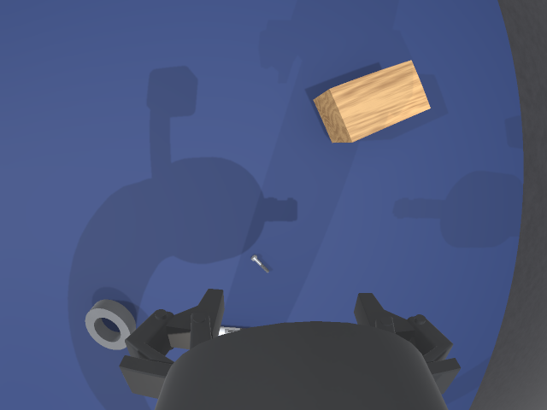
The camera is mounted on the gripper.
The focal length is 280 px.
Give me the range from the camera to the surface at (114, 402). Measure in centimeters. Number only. 28.6
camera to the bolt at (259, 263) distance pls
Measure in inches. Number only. 10.0
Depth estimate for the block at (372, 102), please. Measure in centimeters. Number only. 18.9
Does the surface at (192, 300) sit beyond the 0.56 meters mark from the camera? no
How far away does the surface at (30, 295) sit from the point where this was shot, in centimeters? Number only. 24.4
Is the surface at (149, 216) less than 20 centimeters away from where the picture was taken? no
